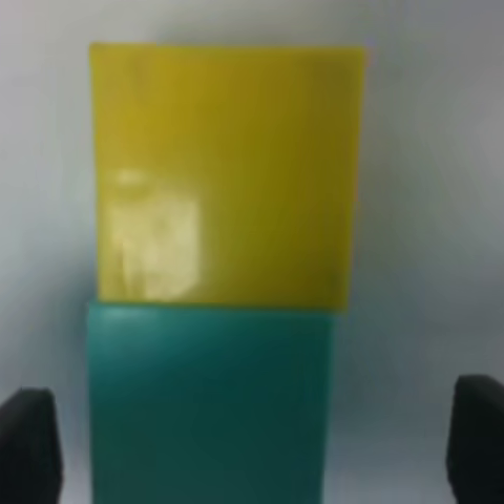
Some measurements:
Query: lateral/vertical alignment correction for the teal-green cube at pixel [208, 405]
(in cm)
Result: left: 0.6, up: 0.9
Query: Sideways, where's the yellow cube at pixel [229, 174] compared to the fingertips? (in cm)
Result: left: 0.2
